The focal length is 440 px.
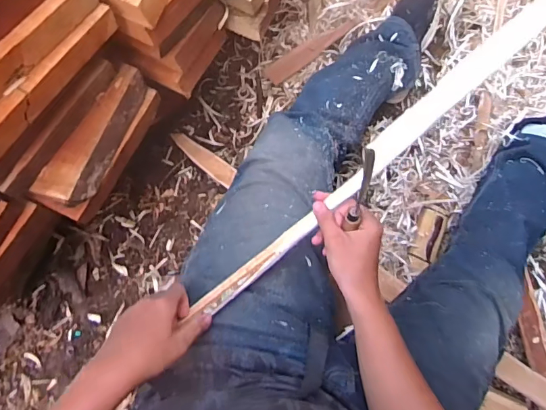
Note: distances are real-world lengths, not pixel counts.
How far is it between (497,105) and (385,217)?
1.159ft

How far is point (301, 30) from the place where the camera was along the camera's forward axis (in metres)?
0.917

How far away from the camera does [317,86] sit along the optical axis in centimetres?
74.3

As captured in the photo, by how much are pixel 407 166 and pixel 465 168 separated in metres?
0.129

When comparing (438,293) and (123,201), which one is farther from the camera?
(123,201)

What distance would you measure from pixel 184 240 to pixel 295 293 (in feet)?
1.075

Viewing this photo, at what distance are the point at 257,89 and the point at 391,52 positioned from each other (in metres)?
0.280

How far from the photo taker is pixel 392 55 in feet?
2.630

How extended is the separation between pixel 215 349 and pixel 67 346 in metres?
0.352

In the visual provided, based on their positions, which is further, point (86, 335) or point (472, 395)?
point (86, 335)

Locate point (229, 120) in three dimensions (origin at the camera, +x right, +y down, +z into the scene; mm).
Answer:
(-88, -174, 882)

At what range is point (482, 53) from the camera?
1.805 ft

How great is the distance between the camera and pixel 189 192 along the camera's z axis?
2.800 feet

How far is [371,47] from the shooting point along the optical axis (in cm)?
78.6

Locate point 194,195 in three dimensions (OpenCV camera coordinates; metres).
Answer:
(-0.149, -0.022, 0.856)

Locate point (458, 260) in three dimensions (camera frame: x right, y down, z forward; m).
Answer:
(0.306, 0.088, 0.731)

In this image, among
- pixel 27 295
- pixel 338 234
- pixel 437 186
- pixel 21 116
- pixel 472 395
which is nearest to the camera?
pixel 21 116

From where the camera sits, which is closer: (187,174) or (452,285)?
(452,285)

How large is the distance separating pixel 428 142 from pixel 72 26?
739mm

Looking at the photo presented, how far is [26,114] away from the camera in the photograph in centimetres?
44.5

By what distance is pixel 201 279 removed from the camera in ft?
1.979

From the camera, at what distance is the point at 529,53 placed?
96.6 cm

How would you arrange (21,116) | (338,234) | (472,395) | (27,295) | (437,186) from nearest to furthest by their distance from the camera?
(21,116), (338,234), (472,395), (27,295), (437,186)
